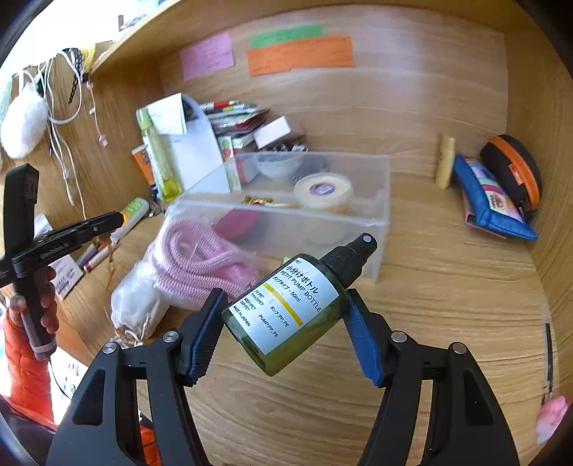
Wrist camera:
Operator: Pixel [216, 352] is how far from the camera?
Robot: Pixel [216, 352] sits about 18.1 cm away.
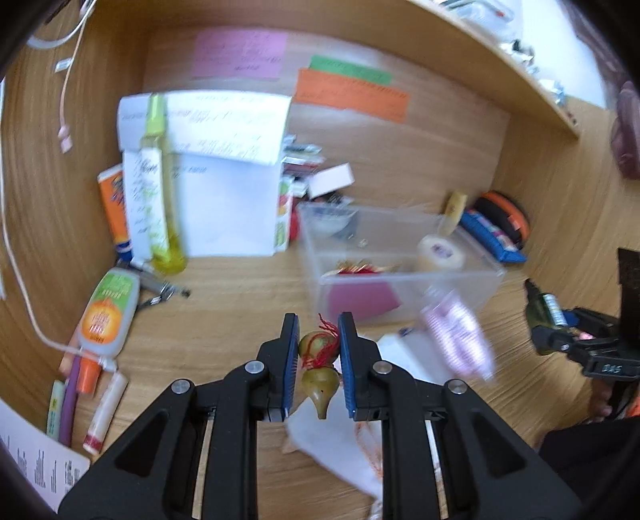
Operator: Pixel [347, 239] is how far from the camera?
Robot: Pixel [347, 239] sits about 40.4 cm away.
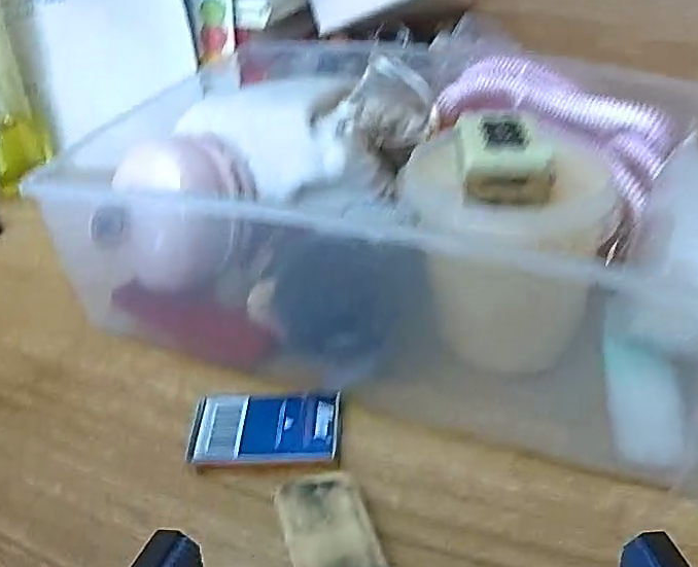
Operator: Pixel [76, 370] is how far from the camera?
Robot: Pixel [76, 370] sits about 24.3 cm away.
